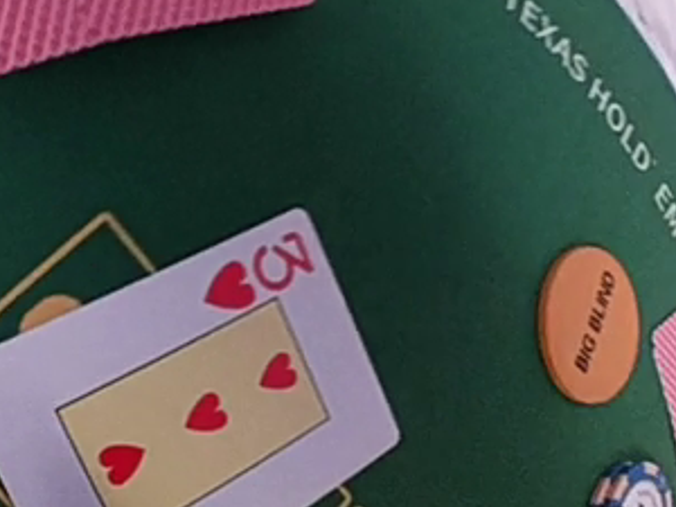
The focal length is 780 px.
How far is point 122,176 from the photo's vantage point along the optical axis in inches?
6.19

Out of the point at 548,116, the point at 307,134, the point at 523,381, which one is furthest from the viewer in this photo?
the point at 548,116

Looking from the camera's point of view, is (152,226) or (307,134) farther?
(307,134)

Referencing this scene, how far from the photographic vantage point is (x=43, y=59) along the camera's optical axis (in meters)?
0.15

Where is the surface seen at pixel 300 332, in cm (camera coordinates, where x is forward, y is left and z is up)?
(17.7, 0.8, -1.8)

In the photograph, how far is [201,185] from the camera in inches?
6.59

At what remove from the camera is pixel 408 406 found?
0.19 meters

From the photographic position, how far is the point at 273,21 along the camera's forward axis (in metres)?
0.18

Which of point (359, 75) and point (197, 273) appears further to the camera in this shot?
point (359, 75)

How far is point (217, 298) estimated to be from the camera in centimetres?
16.6

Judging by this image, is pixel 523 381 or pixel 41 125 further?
pixel 523 381

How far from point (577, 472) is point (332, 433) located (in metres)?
0.09

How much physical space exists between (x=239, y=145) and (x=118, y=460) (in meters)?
0.07

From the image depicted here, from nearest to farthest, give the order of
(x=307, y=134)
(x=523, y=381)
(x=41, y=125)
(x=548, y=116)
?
(x=41, y=125)
(x=307, y=134)
(x=523, y=381)
(x=548, y=116)

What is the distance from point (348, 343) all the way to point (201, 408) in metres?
0.04

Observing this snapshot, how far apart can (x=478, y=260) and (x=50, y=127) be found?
120mm

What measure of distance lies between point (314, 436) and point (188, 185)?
64mm

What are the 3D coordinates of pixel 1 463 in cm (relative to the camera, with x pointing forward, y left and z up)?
(13.5, 6.3, -4.1)

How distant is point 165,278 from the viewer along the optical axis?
0.524 ft

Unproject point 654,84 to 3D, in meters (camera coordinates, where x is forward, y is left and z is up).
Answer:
(0.285, -0.126, 0.064)

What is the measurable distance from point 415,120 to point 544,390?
8.7 centimetres

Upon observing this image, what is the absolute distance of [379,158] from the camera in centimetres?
19.7

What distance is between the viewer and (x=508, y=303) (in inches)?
8.56
